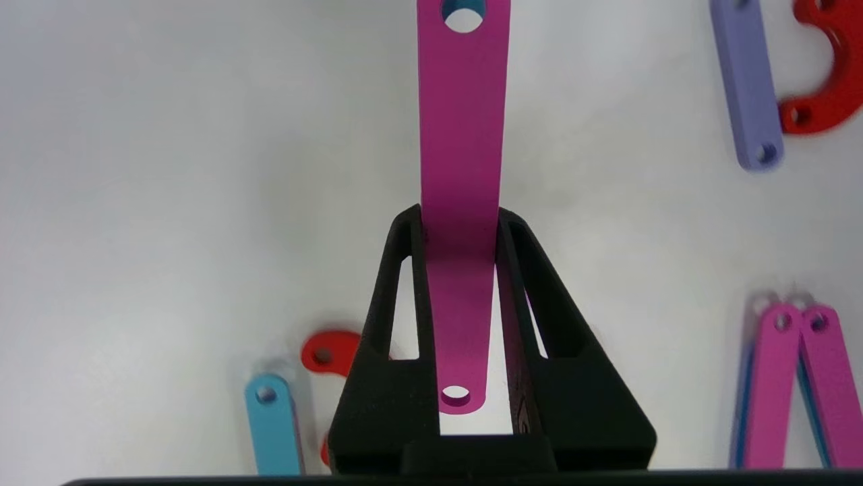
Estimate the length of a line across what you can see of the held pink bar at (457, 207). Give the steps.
Physical size ≈ 2.1 cm
Edge pixels: (421, 207), (498, 207)
Apparent size = 498 - 421 = 77 px
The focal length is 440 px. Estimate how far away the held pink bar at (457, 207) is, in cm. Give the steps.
Depth = focal length * physical size / apparent size = 440 * 2.1 / 77 = 12.0 cm
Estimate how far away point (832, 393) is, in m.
0.22
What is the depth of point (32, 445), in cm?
21.0
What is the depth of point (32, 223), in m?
0.19
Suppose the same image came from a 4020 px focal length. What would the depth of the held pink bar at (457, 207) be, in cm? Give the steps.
Depth = focal length * physical size / apparent size = 4020 * 2.1 / 77 = 109.6 cm
